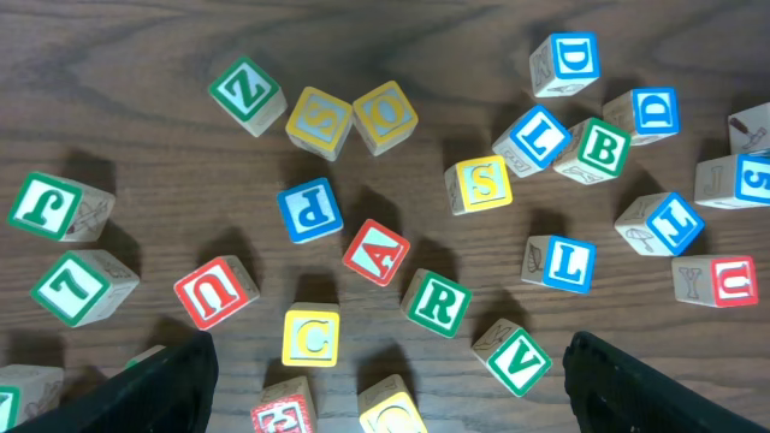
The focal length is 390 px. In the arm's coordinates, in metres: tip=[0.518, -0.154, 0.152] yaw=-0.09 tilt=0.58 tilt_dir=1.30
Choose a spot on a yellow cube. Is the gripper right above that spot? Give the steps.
Yellow cube: at (311, 324)
Spot straight below the gripper: (356, 296)
Offset right in the image ~ -0.026 m
Offset up in the image ~ -0.011 m
Image right, in the arm's axes = (cos(yaw), sin(yaw)) = (cos(-0.09), sin(-0.09)) = (0.996, -0.090)
Image up, in the arm's axes = (-sin(yaw), cos(yaw)) = (0.090, 0.996)
Move = offset right * image right + offset up * image up = -0.026 * (0.996, -0.090) + (-0.011) * (0.090, 0.996) = (-0.027, -0.009) m
Goal = tip + move = (0.518, -0.154) + (-0.027, -0.009) = (0.491, -0.163) m
Length of the move = sqrt((-0.027)**2 + (-0.009)**2) = 0.028 m
Lined up (within 0.02 m)? 0.028 >= 0.02, so no
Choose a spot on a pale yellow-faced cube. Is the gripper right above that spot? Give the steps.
Pale yellow-faced cube: at (389, 413)
Spot straight below the gripper: (356, 296)
Offset right in the image ~ 0.019 m
Offset up in the image ~ -0.061 m
Image right, in the arm's axes = (cos(yaw), sin(yaw)) = (cos(-0.09), sin(-0.09)) = (0.996, -0.090)
Image up, in the arm's axes = (-sin(yaw), cos(yaw)) = (0.090, 0.996)
Move = offset right * image right + offset up * image up = 0.019 * (0.996, -0.090) + (-0.061) * (0.090, 0.996) = (0.013, -0.062) m
Goal = tip + move = (0.518, -0.154) + (0.013, -0.062) = (0.531, -0.216) m
Length of the move = sqrt(0.013**2 + (-0.062)**2) = 0.063 m
Lined up (within 0.02 m)? 0.063 >= 0.02, so no
